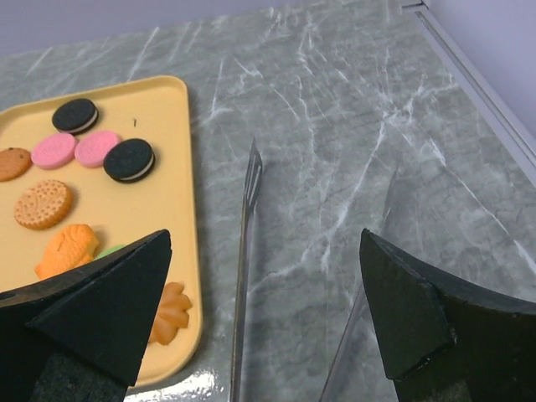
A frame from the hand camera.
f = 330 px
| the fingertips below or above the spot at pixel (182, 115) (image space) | below |
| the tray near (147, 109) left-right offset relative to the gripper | 133 millimeters to the left |
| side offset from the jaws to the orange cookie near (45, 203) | 195 millimeters to the left |
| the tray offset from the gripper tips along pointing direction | 220 millimeters |
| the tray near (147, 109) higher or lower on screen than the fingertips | higher |
